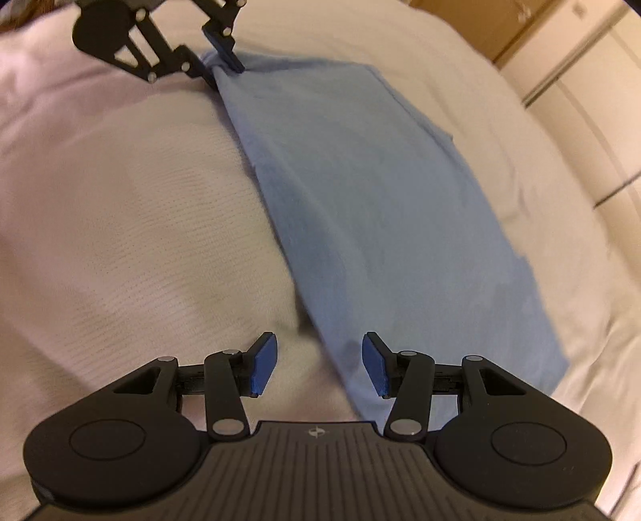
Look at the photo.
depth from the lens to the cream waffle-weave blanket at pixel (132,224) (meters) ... 0.138
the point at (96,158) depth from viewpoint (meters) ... 0.144
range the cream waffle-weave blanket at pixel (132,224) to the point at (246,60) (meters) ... 0.214
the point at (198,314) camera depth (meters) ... 0.139
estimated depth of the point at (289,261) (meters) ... 0.177
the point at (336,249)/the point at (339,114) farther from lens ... point at (339,114)
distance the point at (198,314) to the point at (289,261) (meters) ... 0.063
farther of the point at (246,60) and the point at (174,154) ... point at (246,60)
